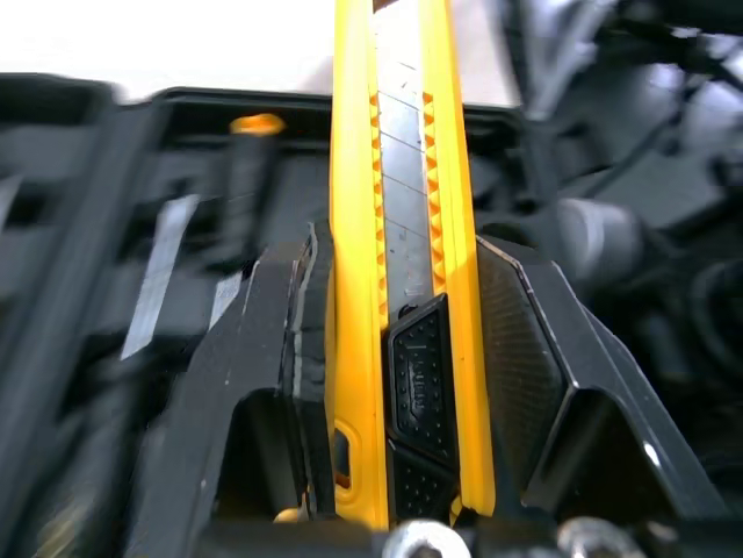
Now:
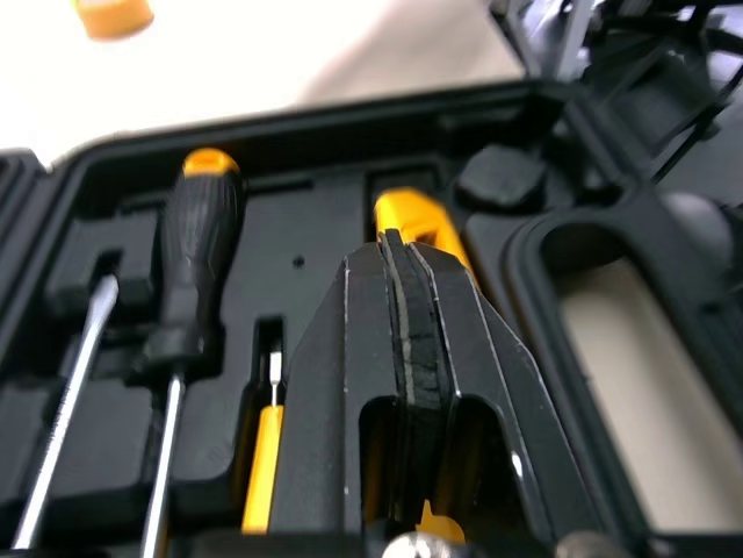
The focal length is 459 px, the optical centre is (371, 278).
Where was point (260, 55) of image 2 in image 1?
[298, 22]
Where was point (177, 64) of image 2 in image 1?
[224, 13]
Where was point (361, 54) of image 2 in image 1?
hidden
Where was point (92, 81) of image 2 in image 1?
[147, 12]
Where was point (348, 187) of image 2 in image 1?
hidden
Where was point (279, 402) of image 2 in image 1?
hidden
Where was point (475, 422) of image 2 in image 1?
on the gripper
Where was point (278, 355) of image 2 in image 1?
hidden
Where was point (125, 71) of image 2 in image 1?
[178, 9]
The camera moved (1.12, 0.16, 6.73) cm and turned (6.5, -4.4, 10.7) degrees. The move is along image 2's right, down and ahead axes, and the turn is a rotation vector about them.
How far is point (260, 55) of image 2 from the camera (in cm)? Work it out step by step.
Match in image 1: (298, 22)
Lens distortion: small
Without the rotation = (298, 22) rotated by (-6.5, 4.4, -10.7) degrees = (298, 102)
Shift in y = 102 - 55 = 47 px
Pixels from centre = 102 - 278 = -176 px
Depth = (focal length * move down - pixels from centre * move ahead) / shift = (459 * 0.16 - (-176) * 6.73) / 47 = (73.44 - (-1184.48)) / 47 = 1257.92 / 47 = 26.8 cm
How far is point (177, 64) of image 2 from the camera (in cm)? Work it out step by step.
Match in image 1: (224, 13)
Lens distortion: small
Without the rotation = (224, 13) rotated by (-6.5, 4.4, -10.7) degrees = (230, 109)
Shift in x = 230 - 177 = 53 px
Pixels from centre = 230 - 371 = -141 px
Depth = (focal length * move right - pixels from centre * move ahead) / shift = (459 * 1.12 - (-141) * 6.73) / 53 = (514.08 - (-948.93)) / 53 = 1463.01 / 53 = 27.6 cm
